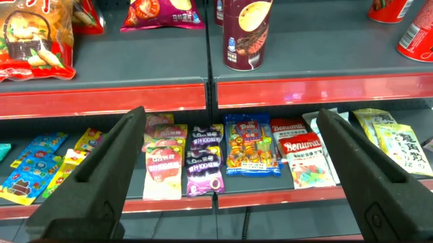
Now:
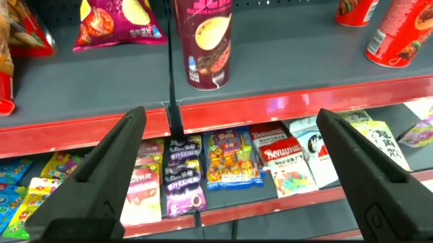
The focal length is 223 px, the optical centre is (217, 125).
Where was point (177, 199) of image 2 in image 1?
[197, 181]
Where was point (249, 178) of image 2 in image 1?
[268, 167]
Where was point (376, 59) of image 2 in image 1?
[408, 52]
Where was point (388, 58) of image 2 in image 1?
[420, 52]
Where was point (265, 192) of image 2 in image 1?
[282, 182]
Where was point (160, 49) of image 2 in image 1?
[199, 33]
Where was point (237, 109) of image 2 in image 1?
[268, 89]
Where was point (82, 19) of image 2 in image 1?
[131, 2]
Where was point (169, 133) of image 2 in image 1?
[205, 107]
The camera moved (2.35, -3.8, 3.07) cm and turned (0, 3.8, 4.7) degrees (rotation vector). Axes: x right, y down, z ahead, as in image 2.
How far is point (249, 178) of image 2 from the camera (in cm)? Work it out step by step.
Same point in image 1: (268, 167)
Lens distortion: small
With the camera's turn undone = (268, 167) rotated by (0, -3.8, -4.7) degrees = (256, 163)
Parallax in y = 163 - 178 = -15 px
Pixels from centre = 163 - 125 = 38 px
Depth = (focal length * move down - pixels from centre * move ahead) / parallax = (223 * (-3.8) - 38 * 3.07) / (-15) = (-847.4 - 116.66) / (-15) = -964.06 / (-15) = 64.3 cm
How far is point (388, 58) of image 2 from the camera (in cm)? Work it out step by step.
Same point in image 1: (420, 52)
Lens distortion: small
With the camera's turn undone = (420, 52) rotated by (0, -3.8, -4.7) degrees = (388, 41)
Parallax in y = 41 - 58 = -17 px
Pixels from centre = 41 - 125 = -84 px
Depth = (focal length * move down - pixels from centre * move ahead) / parallax = (223 * (-3.8) - (-84) * 3.07) / (-17) = (-847.4 - (-257.88)) / (-17) = -589.52 / (-17) = 34.7 cm
